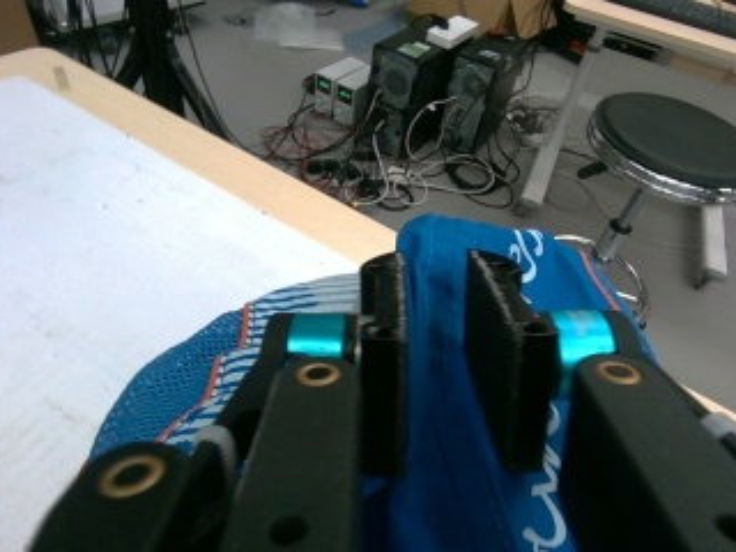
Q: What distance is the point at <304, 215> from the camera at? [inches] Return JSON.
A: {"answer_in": 20.5}
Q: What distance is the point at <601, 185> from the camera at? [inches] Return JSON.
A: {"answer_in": 71.5}
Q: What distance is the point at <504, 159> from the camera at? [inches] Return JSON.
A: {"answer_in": 73.3}
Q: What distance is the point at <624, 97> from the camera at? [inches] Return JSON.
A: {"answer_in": 38.7}
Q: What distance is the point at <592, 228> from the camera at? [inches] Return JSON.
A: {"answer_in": 64.2}
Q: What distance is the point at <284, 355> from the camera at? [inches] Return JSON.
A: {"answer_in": 3.1}
